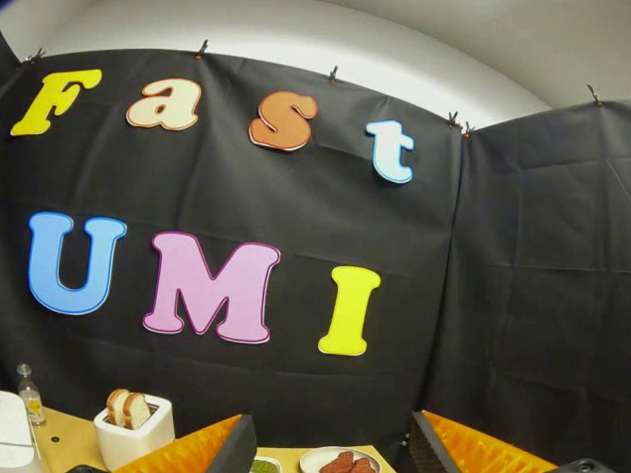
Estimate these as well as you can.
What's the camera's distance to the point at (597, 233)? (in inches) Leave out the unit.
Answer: 24.8
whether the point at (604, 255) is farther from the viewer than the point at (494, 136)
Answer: nope
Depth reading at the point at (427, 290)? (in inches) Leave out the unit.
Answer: 40.0
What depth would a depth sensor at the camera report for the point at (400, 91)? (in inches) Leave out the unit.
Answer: 47.7
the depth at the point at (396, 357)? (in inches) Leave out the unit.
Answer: 37.0
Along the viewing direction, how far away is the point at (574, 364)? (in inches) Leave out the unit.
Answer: 22.2
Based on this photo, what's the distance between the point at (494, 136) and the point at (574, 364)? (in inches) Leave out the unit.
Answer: 38.4
